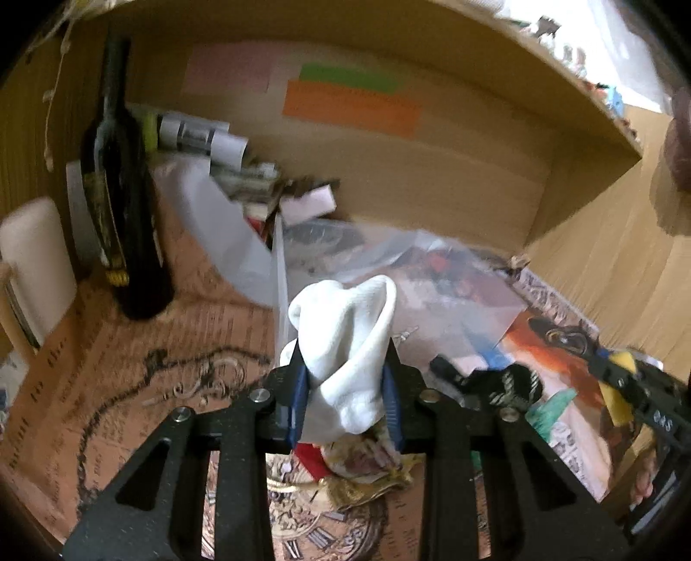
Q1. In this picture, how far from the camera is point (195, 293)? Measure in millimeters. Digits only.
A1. 251

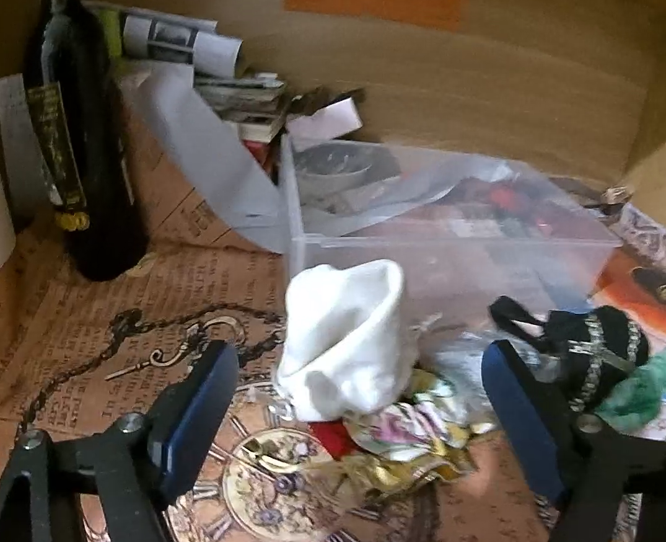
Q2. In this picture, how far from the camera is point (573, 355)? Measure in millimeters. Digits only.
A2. 153

